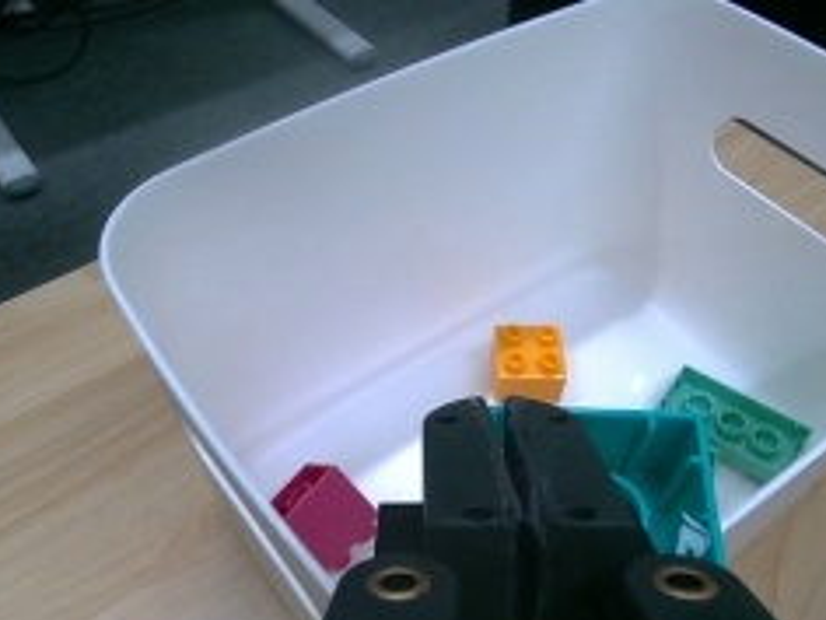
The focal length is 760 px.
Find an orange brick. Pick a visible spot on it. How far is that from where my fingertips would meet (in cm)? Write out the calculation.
Where the fingertips would meet: pixel (485, 471), depth: about 11.4 cm
Orange brick: pixel (530, 366), depth: about 34.7 cm
Ahead = object depth - fingertip depth = 34.7 - 11.4 = 23.3 cm
Right of the fingertips: about 4.0 cm
Down from the fingertips: about -3.3 cm
Straight-line distance = sqrt(ahead^2 + right^2 + down^2) = sqrt(23.3^2 + 4.0^2 + (-3.3)^2) = 23.9 cm
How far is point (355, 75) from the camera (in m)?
1.664
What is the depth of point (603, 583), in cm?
7.9
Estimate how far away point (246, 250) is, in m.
0.266
